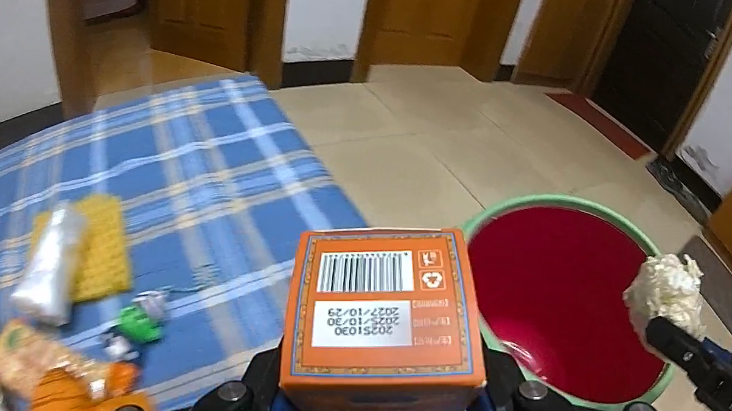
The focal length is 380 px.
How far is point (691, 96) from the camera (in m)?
1.801
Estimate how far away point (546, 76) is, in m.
2.370
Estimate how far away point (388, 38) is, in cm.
185.7
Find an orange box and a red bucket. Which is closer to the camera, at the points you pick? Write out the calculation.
Orange box: at (380, 347), depth ≈ 7.9 cm
Red bucket: at (552, 262), depth ≈ 41.8 cm
Comparison: 7.9 < 41.8
Closer: orange box
